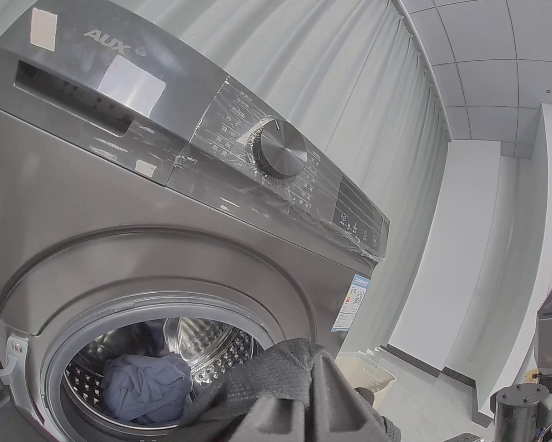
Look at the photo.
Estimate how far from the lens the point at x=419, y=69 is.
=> I'd estimate 1549mm.
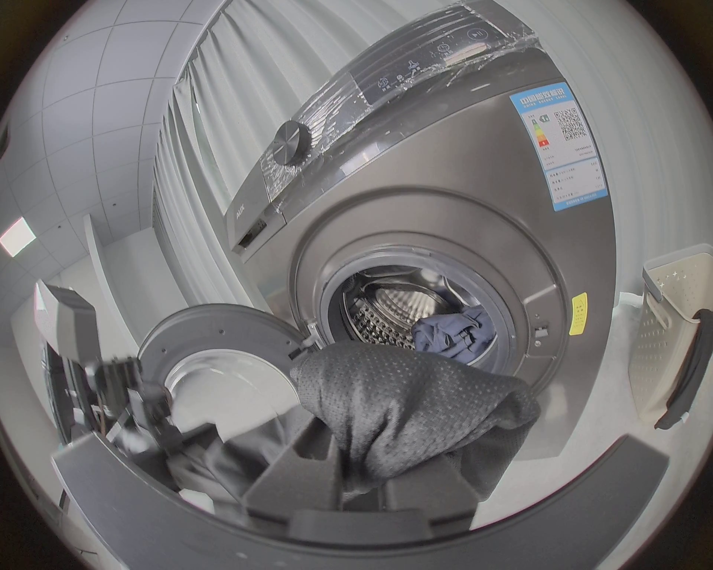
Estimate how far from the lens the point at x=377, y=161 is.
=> I'd estimate 179mm.
